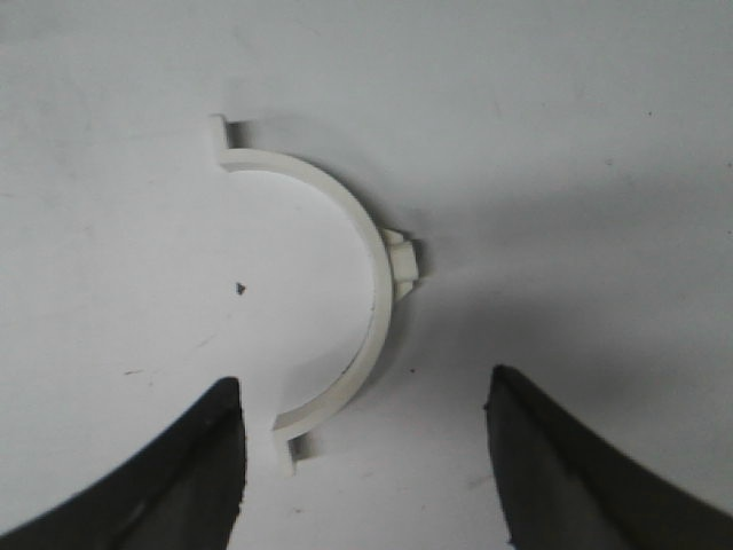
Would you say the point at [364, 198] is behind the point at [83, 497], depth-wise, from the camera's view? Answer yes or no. yes
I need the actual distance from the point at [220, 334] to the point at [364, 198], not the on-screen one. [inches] 3.5
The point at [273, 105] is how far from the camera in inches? 10.0
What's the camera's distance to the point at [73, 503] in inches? 2.8
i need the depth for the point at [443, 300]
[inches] 10.2
